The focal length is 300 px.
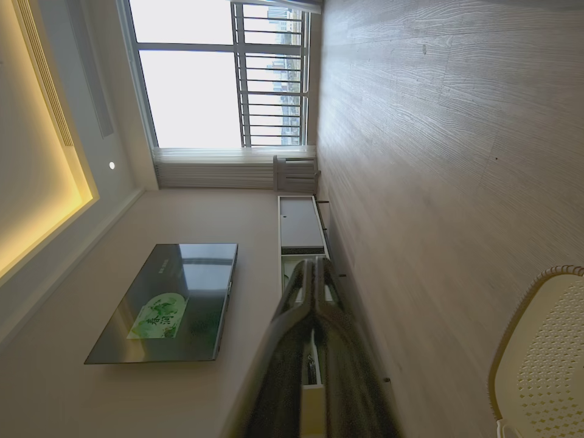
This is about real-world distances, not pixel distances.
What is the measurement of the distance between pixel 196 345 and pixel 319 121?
2562mm

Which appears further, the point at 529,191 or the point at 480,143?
the point at 480,143

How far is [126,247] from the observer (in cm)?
296.5

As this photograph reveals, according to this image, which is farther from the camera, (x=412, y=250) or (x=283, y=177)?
(x=283, y=177)

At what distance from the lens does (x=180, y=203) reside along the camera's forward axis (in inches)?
147.21

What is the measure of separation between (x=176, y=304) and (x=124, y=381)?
52.3 centimetres

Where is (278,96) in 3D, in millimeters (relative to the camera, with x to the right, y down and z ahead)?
(-164, -1583, 3888)

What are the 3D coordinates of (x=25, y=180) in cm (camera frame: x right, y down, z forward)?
(-229.5, -33.4, 266.9)

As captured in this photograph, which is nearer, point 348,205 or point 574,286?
point 574,286

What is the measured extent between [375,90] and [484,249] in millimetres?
1062

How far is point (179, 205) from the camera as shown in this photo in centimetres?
368.0

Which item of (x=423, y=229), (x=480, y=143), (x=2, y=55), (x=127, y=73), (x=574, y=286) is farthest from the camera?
(x=127, y=73)

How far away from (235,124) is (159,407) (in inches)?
135.04

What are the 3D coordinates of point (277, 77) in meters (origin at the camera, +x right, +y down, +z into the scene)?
(-0.184, -1.789, 3.803)

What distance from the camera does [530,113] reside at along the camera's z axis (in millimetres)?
540

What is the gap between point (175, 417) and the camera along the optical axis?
155.7cm

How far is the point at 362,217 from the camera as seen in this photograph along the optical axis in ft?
5.880

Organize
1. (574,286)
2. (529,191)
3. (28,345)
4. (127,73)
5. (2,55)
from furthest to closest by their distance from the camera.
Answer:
(127,73) > (2,55) > (28,345) > (529,191) > (574,286)

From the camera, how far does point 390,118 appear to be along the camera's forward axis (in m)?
1.282

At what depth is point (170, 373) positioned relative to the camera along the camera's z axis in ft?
5.800

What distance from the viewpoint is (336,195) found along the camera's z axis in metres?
2.556

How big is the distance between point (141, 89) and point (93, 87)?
1.818 ft

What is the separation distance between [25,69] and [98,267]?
1.926 meters
